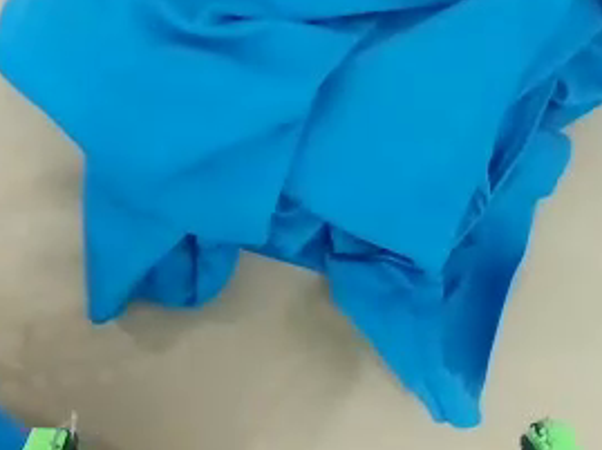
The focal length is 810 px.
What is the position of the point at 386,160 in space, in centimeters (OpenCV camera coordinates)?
(3.2, -2.4, 30.5)

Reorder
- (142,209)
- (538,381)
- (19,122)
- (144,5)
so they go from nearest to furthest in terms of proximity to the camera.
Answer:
1. (144,5)
2. (142,209)
3. (19,122)
4. (538,381)

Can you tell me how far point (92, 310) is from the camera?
1.158 ft

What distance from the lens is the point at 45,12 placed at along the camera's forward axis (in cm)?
30.0

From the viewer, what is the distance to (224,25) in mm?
282

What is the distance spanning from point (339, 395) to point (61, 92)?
19.8 cm

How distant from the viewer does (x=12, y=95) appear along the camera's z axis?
37.1 cm

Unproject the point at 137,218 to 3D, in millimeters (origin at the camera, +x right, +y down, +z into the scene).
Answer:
(-68, -3, 334)

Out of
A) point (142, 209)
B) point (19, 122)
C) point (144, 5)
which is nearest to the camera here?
point (144, 5)

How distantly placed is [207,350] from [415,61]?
180mm

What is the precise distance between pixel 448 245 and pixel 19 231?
205 mm

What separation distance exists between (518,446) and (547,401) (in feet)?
0.09

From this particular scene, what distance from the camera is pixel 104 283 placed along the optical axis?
34.7cm

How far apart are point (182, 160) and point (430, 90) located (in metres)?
0.10

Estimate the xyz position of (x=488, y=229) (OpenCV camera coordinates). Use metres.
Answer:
(0.087, 0.002, 0.368)

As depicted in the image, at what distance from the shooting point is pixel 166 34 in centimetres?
28.3

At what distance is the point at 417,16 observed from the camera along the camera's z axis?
29.1cm

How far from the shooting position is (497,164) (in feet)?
1.12

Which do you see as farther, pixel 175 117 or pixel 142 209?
pixel 142 209

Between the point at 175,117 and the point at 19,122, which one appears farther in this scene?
the point at 19,122

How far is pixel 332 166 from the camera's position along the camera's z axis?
0.31m

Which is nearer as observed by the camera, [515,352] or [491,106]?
[491,106]

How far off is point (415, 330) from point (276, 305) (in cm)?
8.1
